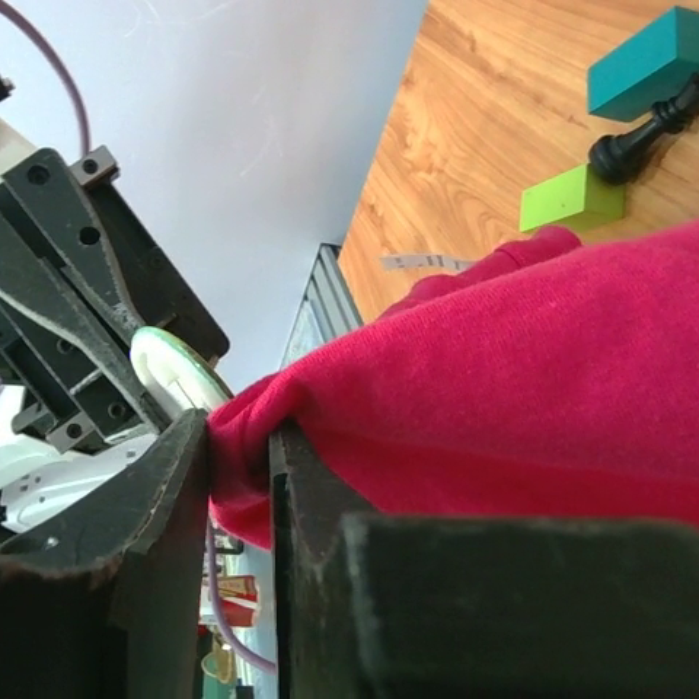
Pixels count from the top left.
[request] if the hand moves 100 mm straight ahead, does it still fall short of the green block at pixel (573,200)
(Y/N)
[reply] Y.
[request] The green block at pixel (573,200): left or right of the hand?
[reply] Confirmed: right.
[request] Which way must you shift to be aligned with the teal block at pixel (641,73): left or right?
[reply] It's right for the teal block at pixel (641,73).
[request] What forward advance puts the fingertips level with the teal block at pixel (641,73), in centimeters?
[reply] 18.8 cm ahead.
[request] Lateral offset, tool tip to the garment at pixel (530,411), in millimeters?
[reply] Maybe 53 mm to the right.
